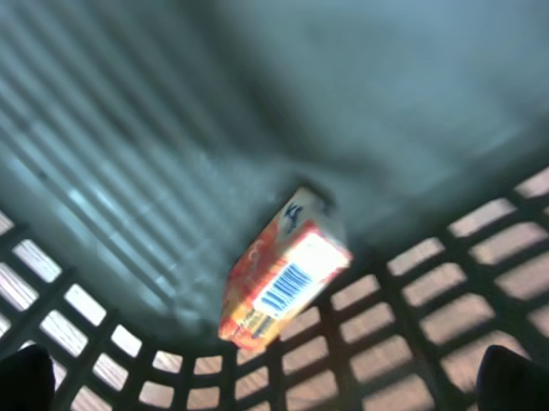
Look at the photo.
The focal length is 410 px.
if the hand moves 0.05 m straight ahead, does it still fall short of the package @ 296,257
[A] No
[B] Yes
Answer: [B] Yes
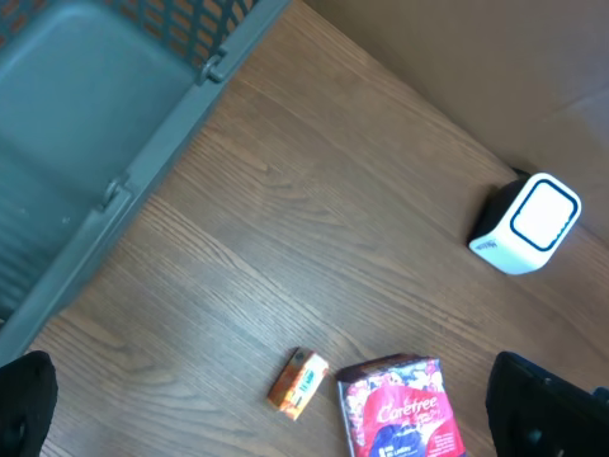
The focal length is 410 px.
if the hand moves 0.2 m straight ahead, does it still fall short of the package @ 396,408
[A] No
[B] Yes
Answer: [B] Yes
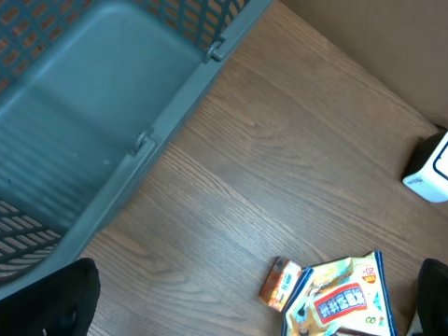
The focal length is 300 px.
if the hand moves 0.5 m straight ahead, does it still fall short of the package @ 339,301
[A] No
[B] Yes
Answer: [A] No
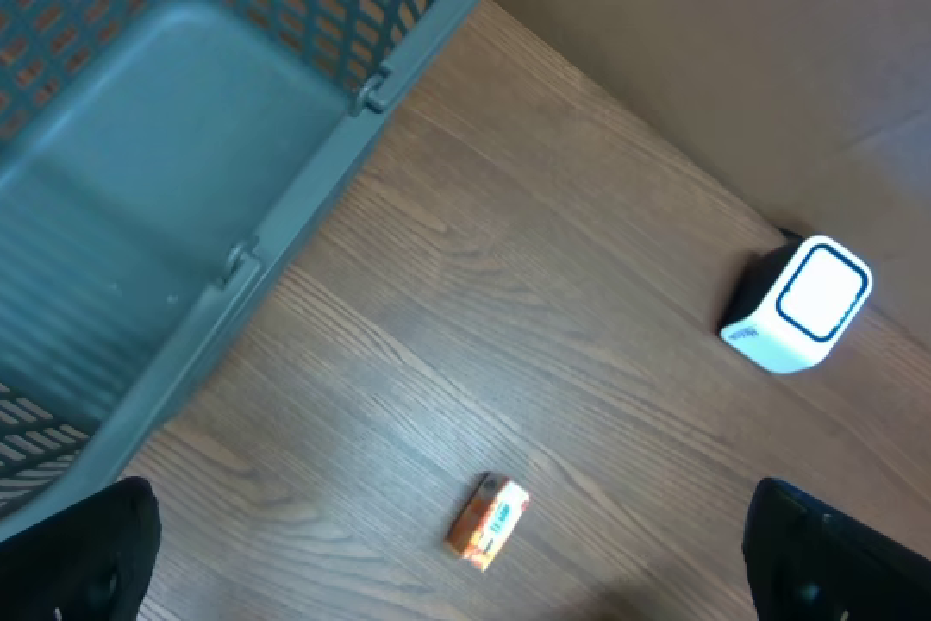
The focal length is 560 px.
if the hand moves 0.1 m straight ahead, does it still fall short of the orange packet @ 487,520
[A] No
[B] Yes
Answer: [B] Yes
